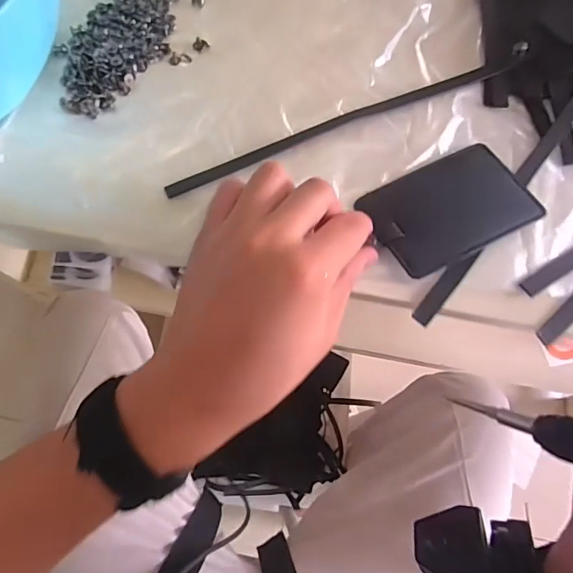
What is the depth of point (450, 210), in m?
0.263
